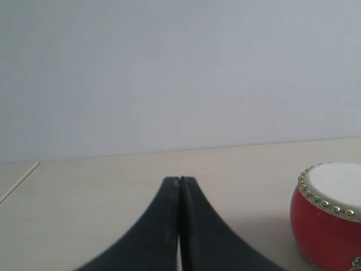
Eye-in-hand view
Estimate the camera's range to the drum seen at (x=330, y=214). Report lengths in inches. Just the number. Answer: 12.2
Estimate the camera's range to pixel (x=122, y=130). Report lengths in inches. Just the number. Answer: 27.1
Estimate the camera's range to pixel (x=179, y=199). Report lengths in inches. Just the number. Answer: 3.8
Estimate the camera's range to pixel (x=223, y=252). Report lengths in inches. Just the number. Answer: 2.6
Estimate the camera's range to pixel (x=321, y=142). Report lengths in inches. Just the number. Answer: 27.5
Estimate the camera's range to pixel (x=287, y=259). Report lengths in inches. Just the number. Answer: 14.6
